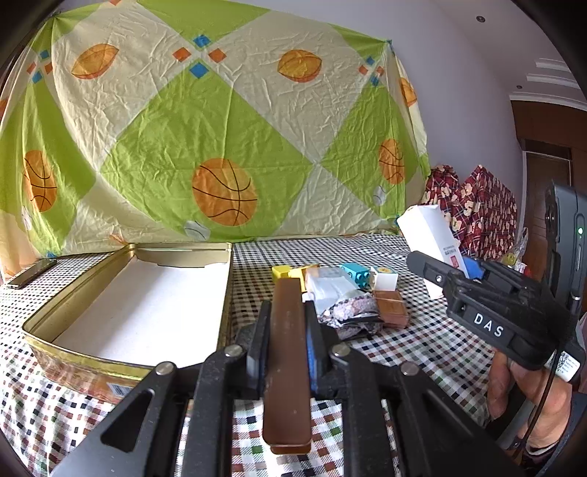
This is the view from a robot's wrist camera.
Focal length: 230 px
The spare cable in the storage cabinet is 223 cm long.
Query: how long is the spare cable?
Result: 223 cm
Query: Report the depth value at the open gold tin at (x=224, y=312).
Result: 17.2 centimeters
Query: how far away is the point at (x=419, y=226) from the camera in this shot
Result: 16.2 centimeters
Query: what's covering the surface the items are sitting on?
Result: A black and white checkered cloth.
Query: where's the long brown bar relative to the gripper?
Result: It's held between the black gripper jaws.
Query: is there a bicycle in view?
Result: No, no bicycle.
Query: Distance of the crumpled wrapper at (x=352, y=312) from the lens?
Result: 19.3 centimeters
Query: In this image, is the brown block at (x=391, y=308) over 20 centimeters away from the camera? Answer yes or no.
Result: Yes
